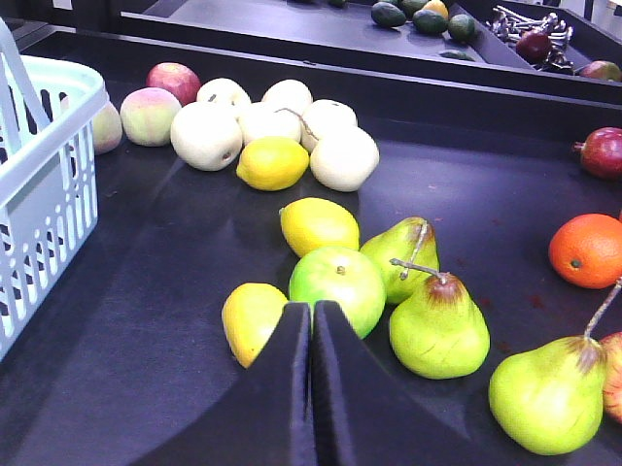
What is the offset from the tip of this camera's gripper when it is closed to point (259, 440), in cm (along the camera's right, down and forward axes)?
(-0.7, -0.1, -5.8)

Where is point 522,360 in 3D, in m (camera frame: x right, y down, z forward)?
(0.155, 0.104, 0.353)

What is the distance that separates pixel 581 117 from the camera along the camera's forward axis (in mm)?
801

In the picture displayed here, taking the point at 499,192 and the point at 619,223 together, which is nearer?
the point at 619,223

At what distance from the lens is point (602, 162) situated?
70.6cm

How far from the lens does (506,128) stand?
820mm

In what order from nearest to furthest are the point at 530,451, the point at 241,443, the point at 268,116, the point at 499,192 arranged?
the point at 241,443, the point at 530,451, the point at 268,116, the point at 499,192

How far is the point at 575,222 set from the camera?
50.5cm

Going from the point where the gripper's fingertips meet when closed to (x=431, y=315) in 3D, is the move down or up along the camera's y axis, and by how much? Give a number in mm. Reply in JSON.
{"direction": "down", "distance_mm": 43}

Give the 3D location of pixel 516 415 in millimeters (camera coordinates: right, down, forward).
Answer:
(144, 137, 336)

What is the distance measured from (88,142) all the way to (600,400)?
442 mm

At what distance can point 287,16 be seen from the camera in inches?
50.20

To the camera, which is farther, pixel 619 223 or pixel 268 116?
pixel 268 116

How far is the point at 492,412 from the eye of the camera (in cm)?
36.3

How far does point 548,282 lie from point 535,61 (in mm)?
834

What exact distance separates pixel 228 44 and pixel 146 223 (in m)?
0.47

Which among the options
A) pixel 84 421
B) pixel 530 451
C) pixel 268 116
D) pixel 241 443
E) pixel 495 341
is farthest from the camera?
pixel 268 116

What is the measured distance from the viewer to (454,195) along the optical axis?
64.2cm

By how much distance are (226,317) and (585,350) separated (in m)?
0.26

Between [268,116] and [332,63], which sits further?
[332,63]

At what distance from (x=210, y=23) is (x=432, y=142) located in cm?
64.3

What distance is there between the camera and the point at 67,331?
38.6 centimetres

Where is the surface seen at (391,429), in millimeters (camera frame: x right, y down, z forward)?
(11, 29, 66)

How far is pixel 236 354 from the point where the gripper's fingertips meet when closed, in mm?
257

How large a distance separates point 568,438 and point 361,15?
4.274ft

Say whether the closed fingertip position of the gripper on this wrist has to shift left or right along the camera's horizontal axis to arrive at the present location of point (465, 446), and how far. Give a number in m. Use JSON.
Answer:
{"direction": "right", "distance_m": 0.020}

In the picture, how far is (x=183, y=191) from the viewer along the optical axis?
22.40 inches
